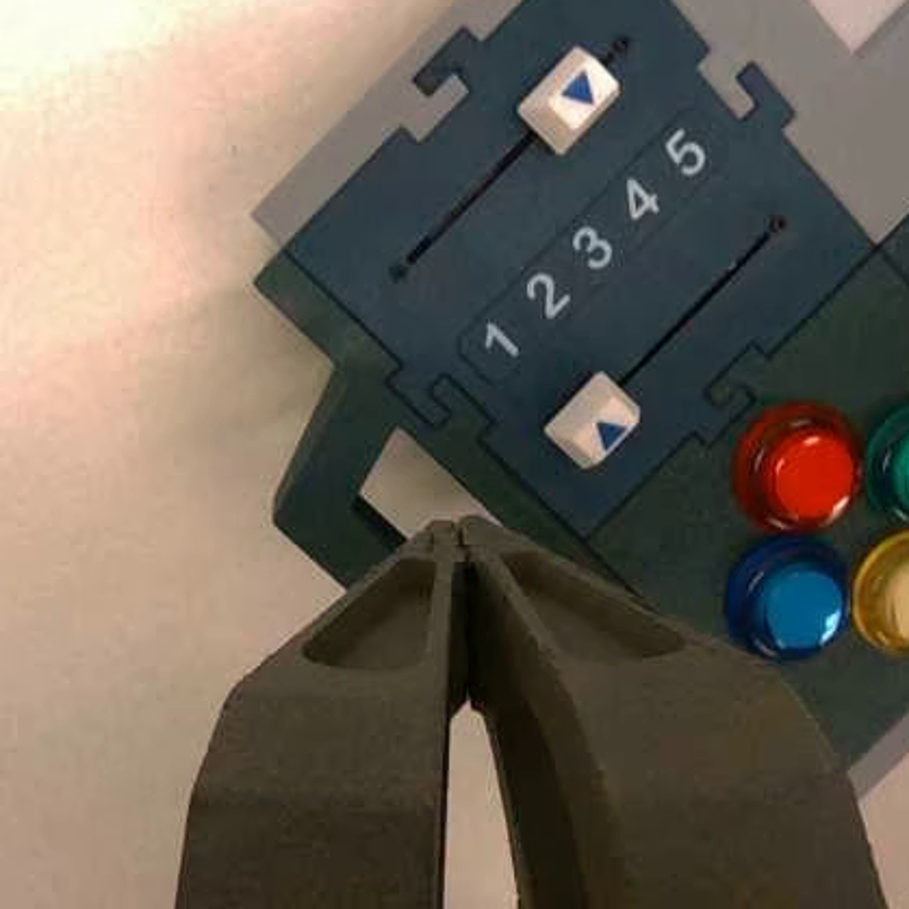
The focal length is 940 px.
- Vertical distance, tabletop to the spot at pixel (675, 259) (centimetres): 8.6
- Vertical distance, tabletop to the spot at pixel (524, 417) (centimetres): 8.6
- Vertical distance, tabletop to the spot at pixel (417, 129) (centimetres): 8.6
